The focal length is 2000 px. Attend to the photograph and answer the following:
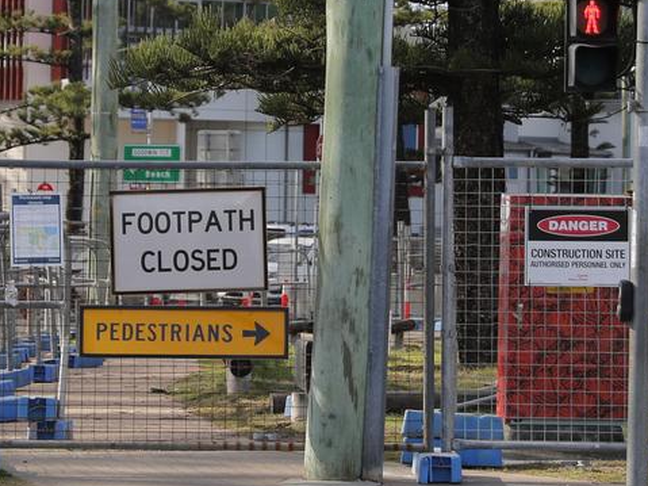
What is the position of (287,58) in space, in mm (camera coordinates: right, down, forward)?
(-401, -2021, 21909)

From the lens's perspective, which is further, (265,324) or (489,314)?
(489,314)

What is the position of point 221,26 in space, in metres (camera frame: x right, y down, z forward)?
(-1.13, -2.38, 21.94)

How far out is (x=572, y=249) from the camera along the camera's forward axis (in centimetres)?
1267

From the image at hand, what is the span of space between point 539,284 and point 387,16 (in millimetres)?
1980

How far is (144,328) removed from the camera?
41.8ft

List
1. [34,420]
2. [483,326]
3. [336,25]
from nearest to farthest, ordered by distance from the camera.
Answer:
[336,25]
[34,420]
[483,326]

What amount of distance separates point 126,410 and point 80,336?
298 centimetres

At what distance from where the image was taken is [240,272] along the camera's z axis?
12.9 meters

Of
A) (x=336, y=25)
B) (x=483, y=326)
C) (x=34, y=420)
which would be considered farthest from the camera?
(x=483, y=326)

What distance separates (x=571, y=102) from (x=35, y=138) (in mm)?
21989

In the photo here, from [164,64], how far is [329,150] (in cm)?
995

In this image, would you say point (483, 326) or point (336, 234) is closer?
point (336, 234)

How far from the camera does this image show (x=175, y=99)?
35.8 meters

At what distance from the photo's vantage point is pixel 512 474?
1302 cm

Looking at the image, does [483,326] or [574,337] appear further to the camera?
[483,326]

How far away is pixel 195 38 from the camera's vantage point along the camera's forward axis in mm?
21610

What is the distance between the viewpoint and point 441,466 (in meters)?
12.2

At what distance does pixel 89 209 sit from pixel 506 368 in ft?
30.1

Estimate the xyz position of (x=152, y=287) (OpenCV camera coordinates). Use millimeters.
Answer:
(-1108, 287, 12897)

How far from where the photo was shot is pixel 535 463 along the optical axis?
13.5m

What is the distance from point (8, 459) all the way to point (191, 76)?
31.5 ft

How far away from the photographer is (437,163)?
12449 millimetres
